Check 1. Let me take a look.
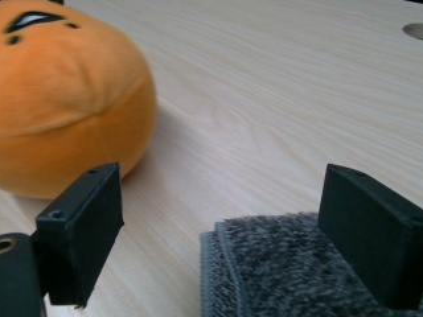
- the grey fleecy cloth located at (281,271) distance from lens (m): 0.134
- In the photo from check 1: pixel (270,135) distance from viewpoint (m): 0.226
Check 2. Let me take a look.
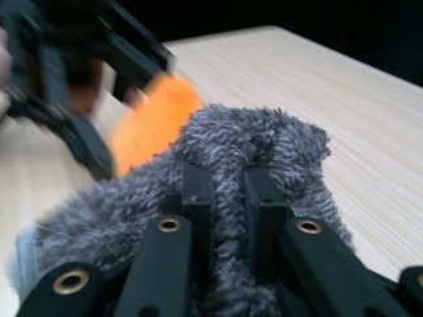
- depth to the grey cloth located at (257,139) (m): 0.093
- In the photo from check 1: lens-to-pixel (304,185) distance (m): 0.192
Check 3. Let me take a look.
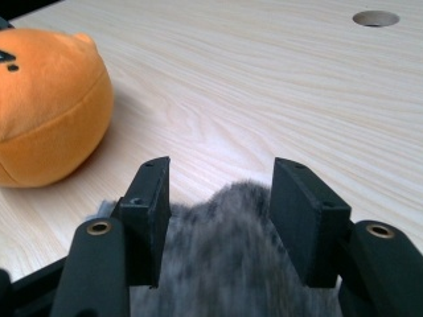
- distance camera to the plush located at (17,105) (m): 0.160
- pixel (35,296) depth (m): 0.059
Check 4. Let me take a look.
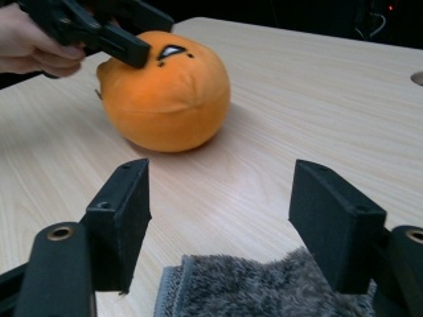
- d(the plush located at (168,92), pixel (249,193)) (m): 0.108
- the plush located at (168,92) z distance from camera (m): 0.240
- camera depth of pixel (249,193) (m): 0.245
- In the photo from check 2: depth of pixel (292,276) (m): 0.066
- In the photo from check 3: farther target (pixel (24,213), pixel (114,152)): pixel (114,152)
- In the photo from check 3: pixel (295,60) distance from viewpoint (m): 0.308
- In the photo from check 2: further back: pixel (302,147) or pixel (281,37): pixel (281,37)
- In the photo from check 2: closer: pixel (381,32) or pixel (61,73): pixel (61,73)
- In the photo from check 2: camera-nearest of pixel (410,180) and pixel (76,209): pixel (76,209)
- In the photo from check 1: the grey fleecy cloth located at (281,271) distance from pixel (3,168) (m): 0.141
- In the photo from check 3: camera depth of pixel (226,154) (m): 0.221
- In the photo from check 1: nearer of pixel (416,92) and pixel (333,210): pixel (333,210)
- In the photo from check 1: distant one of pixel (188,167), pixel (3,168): pixel (188,167)
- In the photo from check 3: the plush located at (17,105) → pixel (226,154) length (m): 0.141
